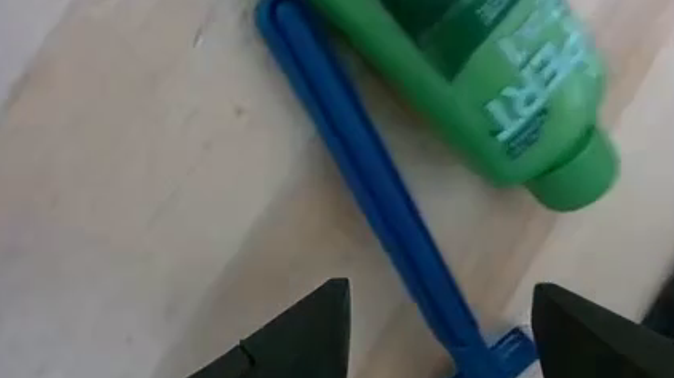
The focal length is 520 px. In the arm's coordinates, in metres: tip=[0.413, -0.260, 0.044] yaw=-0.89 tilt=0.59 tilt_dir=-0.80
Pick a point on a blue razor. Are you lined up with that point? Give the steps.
Blue razor: at (372, 216)
Going straight down, the gripper lands at: (423, 289)
Error right in the image ≈ -0.010 m
Error up in the image ≈ 0.018 m
Image right, in the arm's axes = (cos(yaw), sin(yaw)) = (cos(-0.89), sin(-0.89)) = (0.629, -0.777)
Image up, in the arm's axes = (-sin(yaw), cos(yaw)) = (0.777, 0.629)
Move = error right × image right + error up × image up = -0.010 × (0.629, -0.777) + 0.018 × (0.777, 0.629) = (0.008, 0.019) m
New position = tip + move = (0.413, -0.260) + (0.008, 0.019) = (0.421, -0.241) m
Distance to move = √(0.008² + 0.019²) = 0.021 m
Lined up (within 0.02 m)? 0.021 ≥ 0.02, so no
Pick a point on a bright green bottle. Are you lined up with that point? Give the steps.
Bright green bottle: at (476, 29)
Going straight down, the gripper lands at: (423, 289)
Error right in the image ≈ 0.001 m
Error up in the image ≈ 0.055 m
Image right, in the arm's axes = (cos(yaw), sin(yaw)) = (cos(-0.89), sin(-0.89)) = (0.629, -0.777)
Image up, in the arm's axes = (-sin(yaw), cos(yaw)) = (0.777, 0.629)
Move = error right × image right + error up × image up = 0.001 × (0.629, -0.777) + 0.055 × (0.777, 0.629) = (0.043, 0.034) m
New position = tip + move = (0.413, -0.260) + (0.043, 0.034) = (0.456, -0.226) m
Distance to move = √(0.043² + 0.034²) = 0.055 m
Lined up (within 0.02 m)? 0.055 ≥ 0.02, so no
